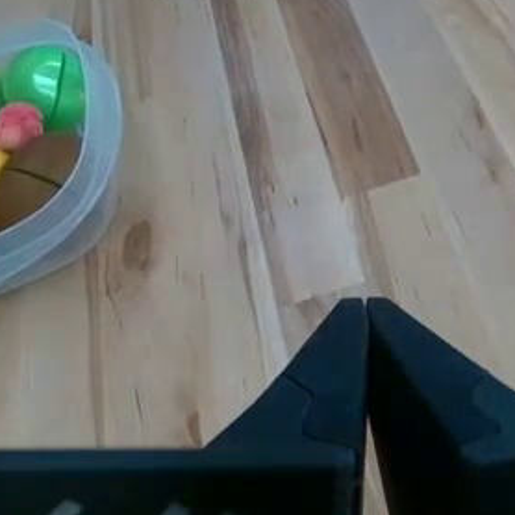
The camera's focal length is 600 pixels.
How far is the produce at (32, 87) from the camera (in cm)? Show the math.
Actual size ≈ 4.6 cm
Opposite edges: (2, 87), (84, 87)
Size in the image = 84 - 2 = 82 px
Depth = focal length * actual size / size in the image = 600 * 4.6 / 82 = 33.7 cm
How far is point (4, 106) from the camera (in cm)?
31.8
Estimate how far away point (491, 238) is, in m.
0.28
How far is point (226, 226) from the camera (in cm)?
31.7
